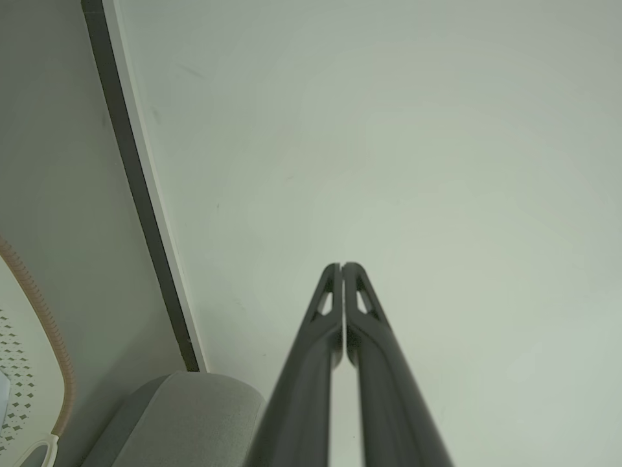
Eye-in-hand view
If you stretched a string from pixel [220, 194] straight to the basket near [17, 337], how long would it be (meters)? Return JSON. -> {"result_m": 0.443}
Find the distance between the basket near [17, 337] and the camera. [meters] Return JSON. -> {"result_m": 0.393}
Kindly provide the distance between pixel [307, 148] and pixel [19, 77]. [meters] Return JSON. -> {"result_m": 0.478}
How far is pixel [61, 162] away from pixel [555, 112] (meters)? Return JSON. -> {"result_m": 0.935}
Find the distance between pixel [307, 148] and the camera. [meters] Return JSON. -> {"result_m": 0.682}
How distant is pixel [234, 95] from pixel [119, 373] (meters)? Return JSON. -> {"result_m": 0.653}
